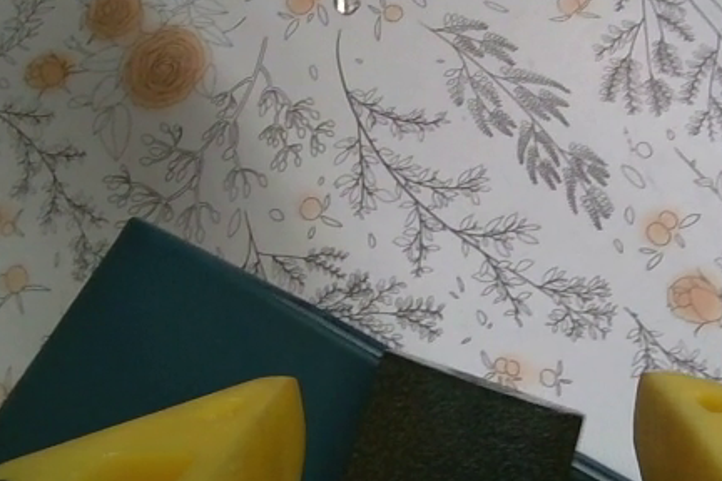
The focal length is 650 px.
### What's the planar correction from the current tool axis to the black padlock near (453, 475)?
0.2 centimeters to the left, 0.8 centimeters down.

